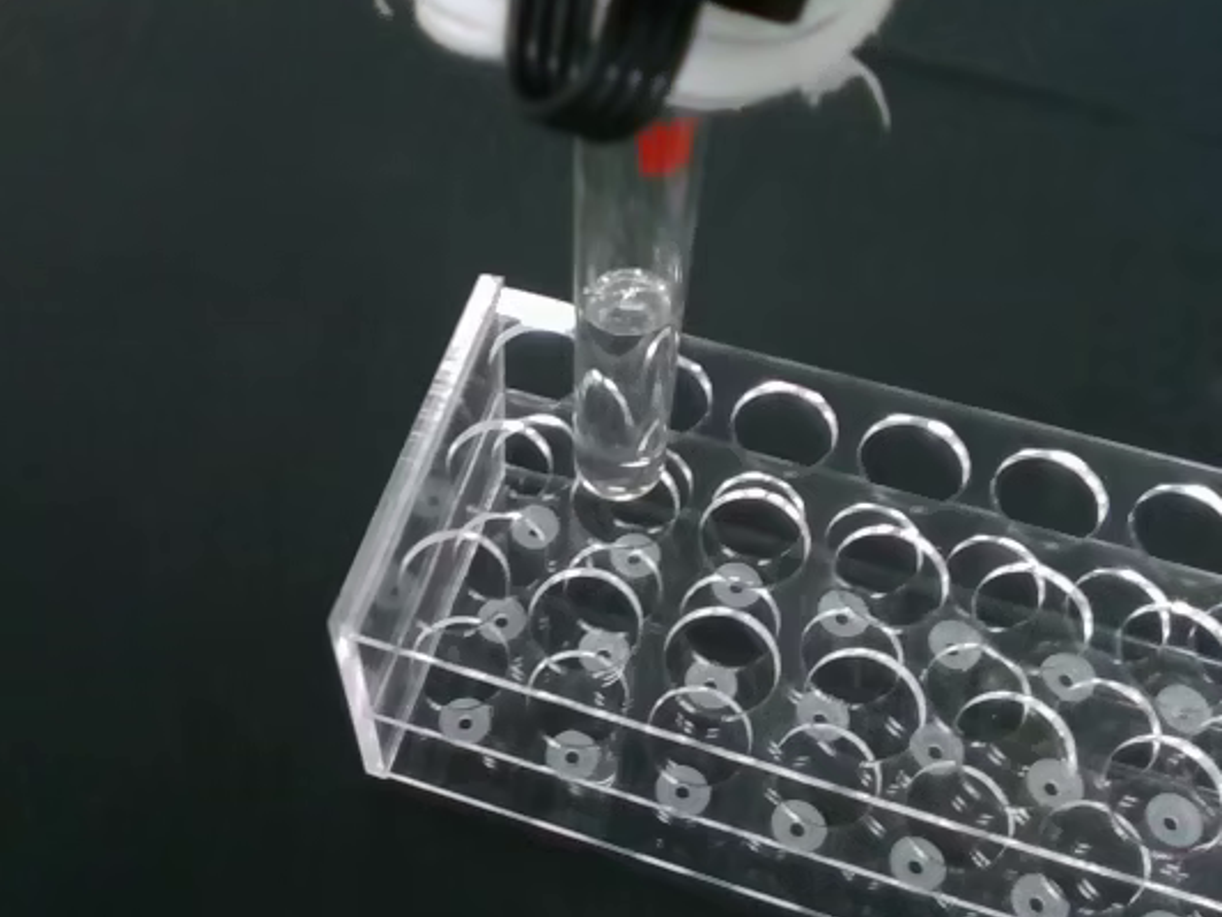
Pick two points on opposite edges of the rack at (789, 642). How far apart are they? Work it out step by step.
Physical size ≈ 10.8 cm
Edges: (748, 896), (882, 384)
Size in pixels = √((882 − 748)² + (896 − 384)²) = 529 px
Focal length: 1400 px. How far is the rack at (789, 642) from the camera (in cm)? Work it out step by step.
Depth = focal length × physical size / size in pixels = 1400 × 10.8 / 529 = 28.6 cm
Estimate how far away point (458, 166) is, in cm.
39.5
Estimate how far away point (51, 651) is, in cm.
31.4
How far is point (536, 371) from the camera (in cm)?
34.2
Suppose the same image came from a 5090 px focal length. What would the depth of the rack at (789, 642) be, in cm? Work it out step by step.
Depth = focal length × physical size / size in pixels = 5090 × 10.8 / 529 = 103.9 cm
